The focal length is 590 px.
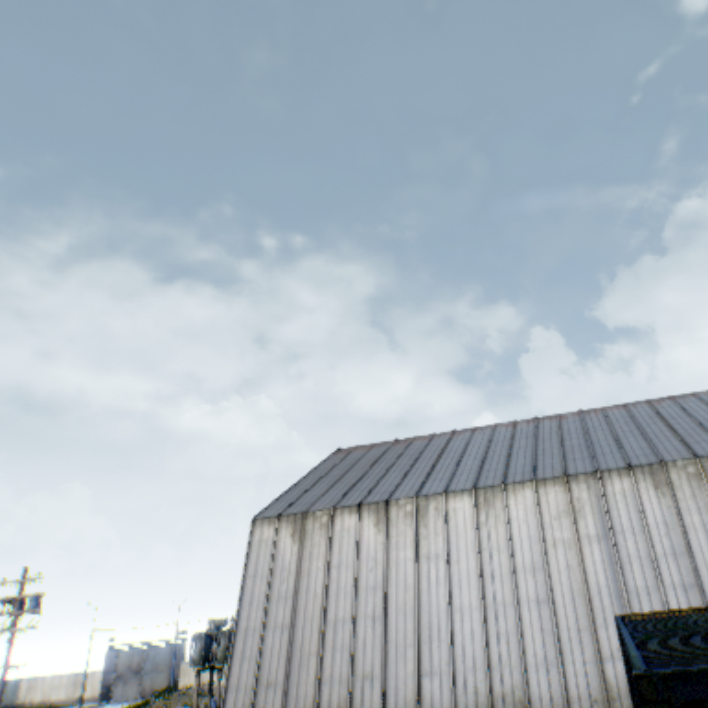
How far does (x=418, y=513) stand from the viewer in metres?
28.6

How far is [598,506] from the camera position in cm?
2542

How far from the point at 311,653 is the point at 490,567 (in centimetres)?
853

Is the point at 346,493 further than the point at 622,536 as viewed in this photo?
Yes

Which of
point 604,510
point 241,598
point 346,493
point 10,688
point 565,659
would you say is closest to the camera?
point 565,659

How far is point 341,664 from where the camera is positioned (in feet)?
86.7

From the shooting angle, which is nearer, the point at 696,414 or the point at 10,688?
the point at 696,414

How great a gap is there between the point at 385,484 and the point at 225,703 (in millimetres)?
11626

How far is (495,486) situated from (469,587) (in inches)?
179

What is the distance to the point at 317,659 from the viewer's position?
27.0 metres

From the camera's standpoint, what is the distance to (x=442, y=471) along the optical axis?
106 feet

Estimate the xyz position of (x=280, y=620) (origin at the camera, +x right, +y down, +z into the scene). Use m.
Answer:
(-3.04, 11.95, 28.54)

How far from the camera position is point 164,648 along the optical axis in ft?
266

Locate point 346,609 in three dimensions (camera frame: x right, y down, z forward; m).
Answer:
(-0.07, 11.27, 27.57)

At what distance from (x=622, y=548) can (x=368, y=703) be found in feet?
39.5

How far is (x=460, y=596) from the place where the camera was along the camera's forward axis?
25.8 metres

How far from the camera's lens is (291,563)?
2984 cm

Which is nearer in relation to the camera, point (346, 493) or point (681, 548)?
point (681, 548)

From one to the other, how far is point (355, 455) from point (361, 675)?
16.5m

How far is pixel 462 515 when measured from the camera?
27.7m

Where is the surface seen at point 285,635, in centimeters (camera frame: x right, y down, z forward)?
(-274, 1240, 2807)

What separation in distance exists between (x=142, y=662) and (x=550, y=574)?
72.0m

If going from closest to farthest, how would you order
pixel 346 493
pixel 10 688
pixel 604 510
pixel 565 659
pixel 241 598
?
pixel 565 659, pixel 604 510, pixel 241 598, pixel 346 493, pixel 10 688
